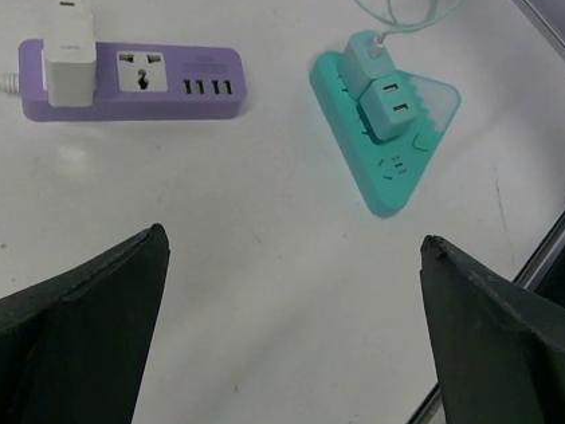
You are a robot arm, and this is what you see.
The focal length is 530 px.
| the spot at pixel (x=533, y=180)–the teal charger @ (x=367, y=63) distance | 24.8 centimeters |
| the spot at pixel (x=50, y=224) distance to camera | 36.3 centimeters |
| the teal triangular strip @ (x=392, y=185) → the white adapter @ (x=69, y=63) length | 25.6 centimeters |
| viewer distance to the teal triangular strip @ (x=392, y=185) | 43.1 centimeters |
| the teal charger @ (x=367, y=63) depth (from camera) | 40.6 centimeters |
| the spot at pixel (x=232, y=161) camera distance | 42.2 centimeters |
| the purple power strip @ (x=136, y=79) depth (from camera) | 38.5 centimeters |
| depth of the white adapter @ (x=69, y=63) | 31.3 centimeters |
